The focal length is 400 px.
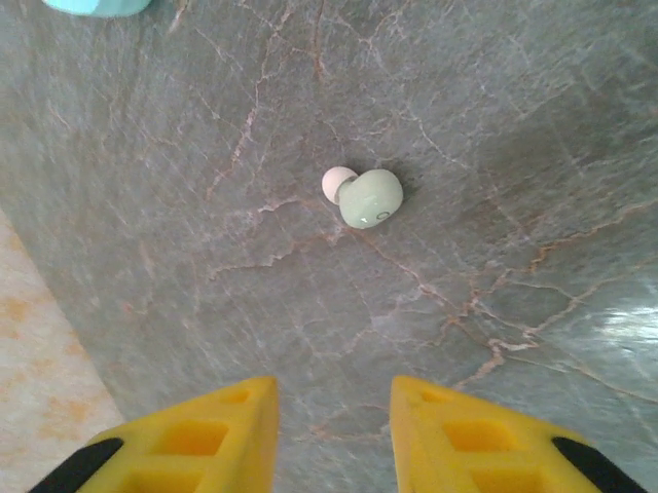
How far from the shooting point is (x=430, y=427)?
2.64 inches

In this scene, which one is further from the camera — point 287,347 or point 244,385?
point 287,347

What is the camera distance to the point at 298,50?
127mm

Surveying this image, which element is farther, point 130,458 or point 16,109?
point 16,109

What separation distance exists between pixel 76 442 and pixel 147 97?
19.11 inches

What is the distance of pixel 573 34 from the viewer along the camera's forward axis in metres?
0.086

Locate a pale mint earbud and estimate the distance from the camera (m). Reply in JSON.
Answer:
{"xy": [368, 197], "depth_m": 0.119}

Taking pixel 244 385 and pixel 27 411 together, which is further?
pixel 27 411

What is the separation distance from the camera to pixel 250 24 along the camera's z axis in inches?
5.27

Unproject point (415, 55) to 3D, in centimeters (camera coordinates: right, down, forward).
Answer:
(2.2, -5.0, 10.7)

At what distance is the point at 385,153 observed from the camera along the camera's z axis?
0.124 meters

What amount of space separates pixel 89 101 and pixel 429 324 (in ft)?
0.684

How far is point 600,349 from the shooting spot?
0.109 m

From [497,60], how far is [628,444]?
114 millimetres

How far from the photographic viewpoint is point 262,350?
21.2 centimetres

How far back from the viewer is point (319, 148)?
13.8 centimetres

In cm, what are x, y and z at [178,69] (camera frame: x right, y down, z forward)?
(-6.3, -7.1, 16.3)

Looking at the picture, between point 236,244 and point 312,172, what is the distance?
0.064m
